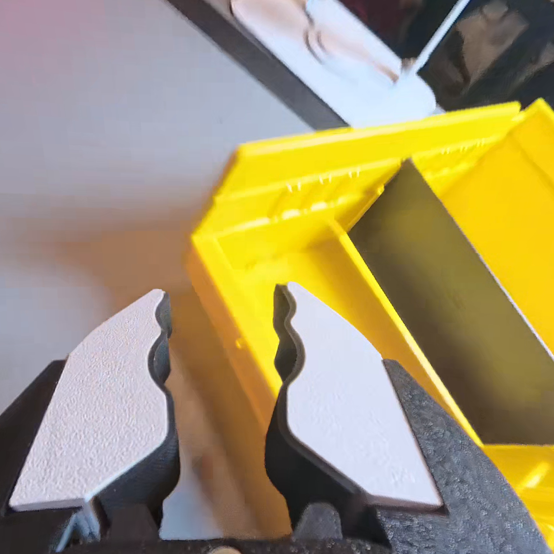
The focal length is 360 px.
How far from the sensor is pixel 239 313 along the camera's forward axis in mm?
178

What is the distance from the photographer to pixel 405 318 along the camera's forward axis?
290 millimetres

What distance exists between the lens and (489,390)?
9.98 inches

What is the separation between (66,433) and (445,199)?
373 millimetres

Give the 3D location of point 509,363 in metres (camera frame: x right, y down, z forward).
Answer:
(0.139, 0.055, 0.241)

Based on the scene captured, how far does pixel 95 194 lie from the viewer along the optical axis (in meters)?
0.238

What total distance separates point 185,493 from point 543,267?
32.4cm

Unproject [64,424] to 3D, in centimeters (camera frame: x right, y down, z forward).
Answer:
(-4.4, 3.1, 6.7)

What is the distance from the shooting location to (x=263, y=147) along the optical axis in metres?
0.168

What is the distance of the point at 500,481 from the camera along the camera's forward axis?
2.66 inches

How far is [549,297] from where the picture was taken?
0.330 meters

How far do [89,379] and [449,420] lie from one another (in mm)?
81

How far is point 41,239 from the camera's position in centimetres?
20.7

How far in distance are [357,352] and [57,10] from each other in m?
0.376

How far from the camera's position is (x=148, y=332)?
0.097 metres

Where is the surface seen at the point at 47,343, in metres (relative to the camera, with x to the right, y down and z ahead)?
(-0.127, 0.037, 0.181)
